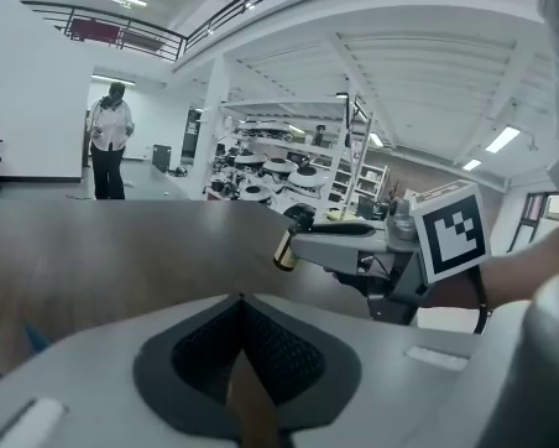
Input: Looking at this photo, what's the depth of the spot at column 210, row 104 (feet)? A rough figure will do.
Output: I'd say 7 ft.
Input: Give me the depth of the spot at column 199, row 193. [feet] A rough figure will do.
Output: It's 9 ft away.
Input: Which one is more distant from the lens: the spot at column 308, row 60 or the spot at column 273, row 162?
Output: I'd go with the spot at column 308, row 60.
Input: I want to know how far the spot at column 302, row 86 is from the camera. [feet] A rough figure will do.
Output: Around 11 ft.
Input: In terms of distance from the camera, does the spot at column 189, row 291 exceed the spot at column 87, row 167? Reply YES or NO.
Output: NO
